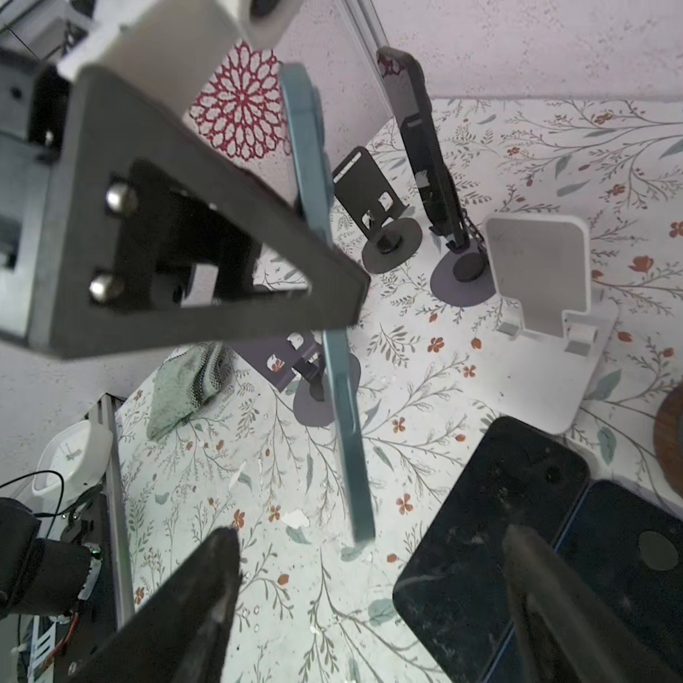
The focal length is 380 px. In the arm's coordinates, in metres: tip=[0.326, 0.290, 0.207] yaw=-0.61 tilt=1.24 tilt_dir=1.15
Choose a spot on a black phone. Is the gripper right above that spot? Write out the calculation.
Black phone: at (398, 67)
Going straight down, the gripper lands at: (529, 627)
Gap right in the image ≈ 0.028 m (measured in the arm's xy plane; from this camera angle, the point appears left of the landing spot)
Gap up in the image ≈ 0.269 m
Image right, in the arm's axes = (cos(yaw), sin(yaw)) = (cos(-0.61), sin(-0.61)) = (0.820, -0.573)
Image up, in the arm's axes = (-sin(yaw), cos(yaw)) = (0.573, 0.820)
Move = gap right × image right + gap up × image up = 0.028 × (0.820, -0.573) + 0.269 × (0.573, 0.820) = (0.177, 0.205) m
Goal = tip + move = (0.326, 0.290) + (0.177, 0.205) = (0.503, 0.495) m
Distance to move = √(0.177² + 0.205²) = 0.271 m
Lined up (within 0.02 m)? 0.271 ≥ 0.02, so no
